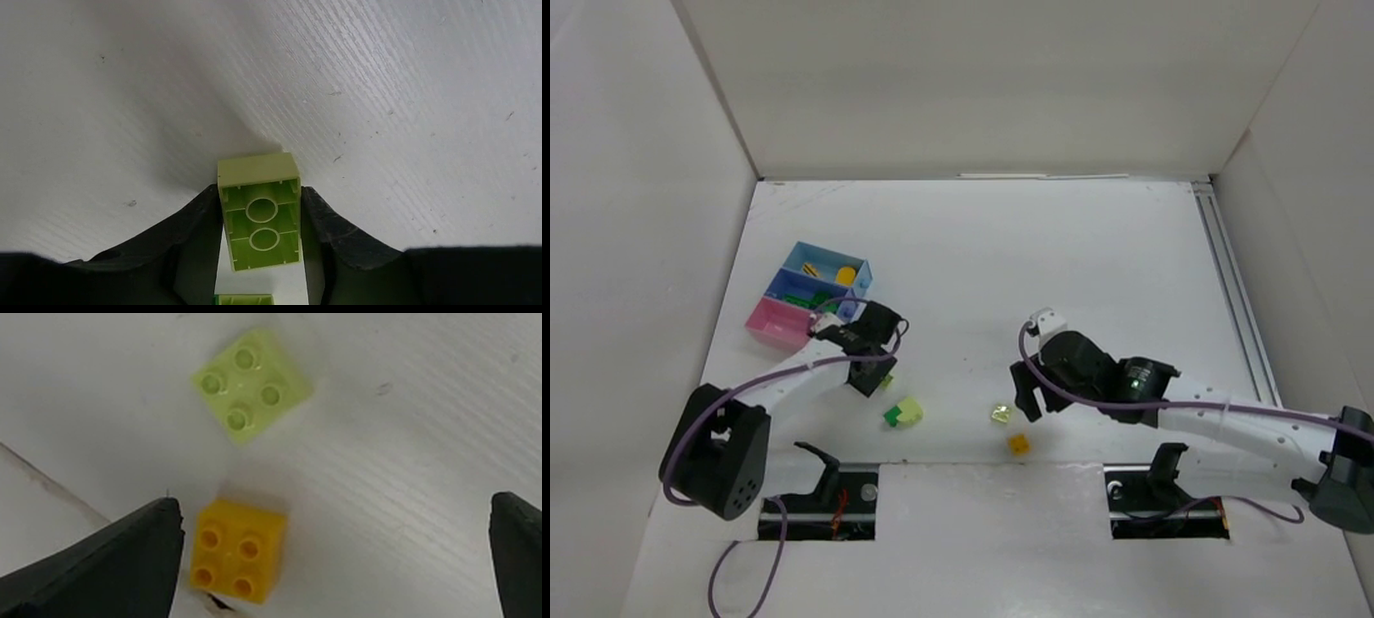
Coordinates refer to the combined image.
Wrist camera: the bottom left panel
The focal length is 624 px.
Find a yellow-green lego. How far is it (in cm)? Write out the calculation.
Location: (255, 384)
Endpoints: (224, 347), (277, 418)
Span in the image = sqrt((277 - 224)^2 + (418 - 347)^2) = 89 px
True span: about 3.2 cm
Depth = focal length * true span / span in the image = 624 * 3.2 / 89 = 22.4 cm
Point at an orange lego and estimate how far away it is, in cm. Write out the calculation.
Location: (239, 550)
Endpoints: (228, 596), (247, 504)
Span in the image = sqrt((247 - 228)^2 + (596 - 504)^2) = 94 px
True span: about 3.6 cm
Depth = focal length * true span / span in the image = 624 * 3.6 / 94 = 23.9 cm
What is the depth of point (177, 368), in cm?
24.9
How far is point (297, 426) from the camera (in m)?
0.24
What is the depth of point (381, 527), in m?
0.25
